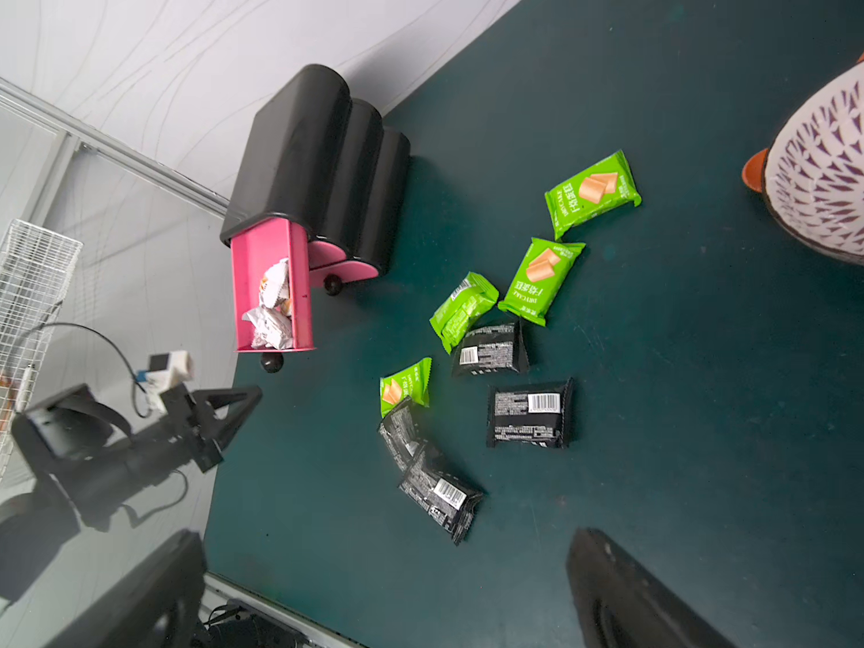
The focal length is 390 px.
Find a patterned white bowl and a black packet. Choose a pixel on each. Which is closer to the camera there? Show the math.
Patterned white bowl: at (822, 145), depth ≈ 22.7 cm
Black packet: at (530, 409), depth ≈ 33.8 cm
Compare the depths: 22.7 < 33.8
Answer: patterned white bowl
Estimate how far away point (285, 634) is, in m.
0.475
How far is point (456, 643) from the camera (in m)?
0.343
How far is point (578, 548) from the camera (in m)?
0.094
